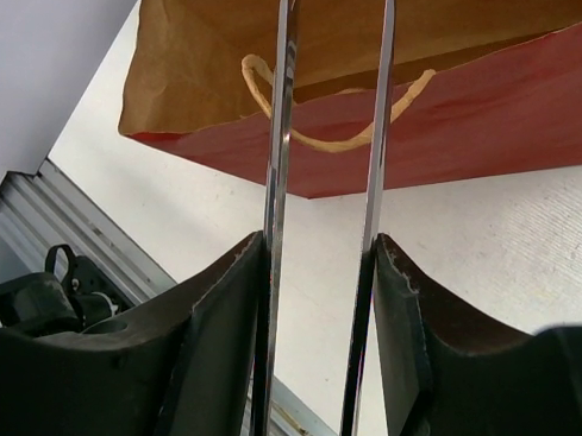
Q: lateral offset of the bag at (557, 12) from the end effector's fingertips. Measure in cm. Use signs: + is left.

-18.0

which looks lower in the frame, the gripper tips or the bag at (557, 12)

the gripper tips

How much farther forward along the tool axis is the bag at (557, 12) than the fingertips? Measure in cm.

26.6

